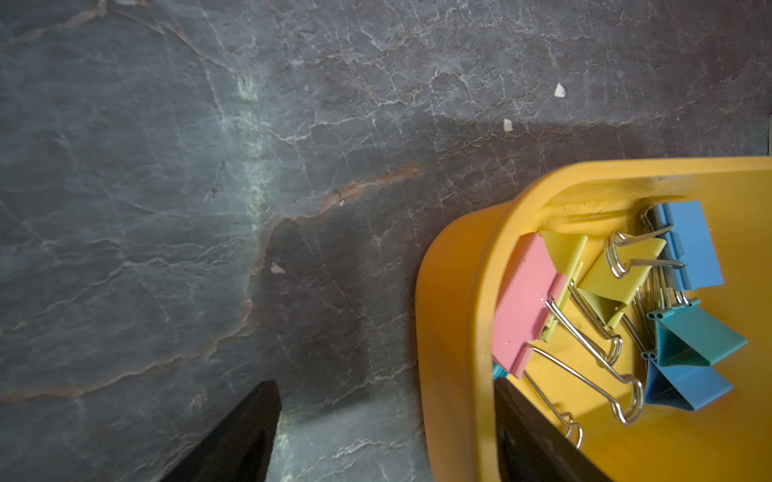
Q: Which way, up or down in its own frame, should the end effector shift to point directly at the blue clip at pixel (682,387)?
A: down
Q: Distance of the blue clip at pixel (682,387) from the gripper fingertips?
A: approximately 20.3 centimeters
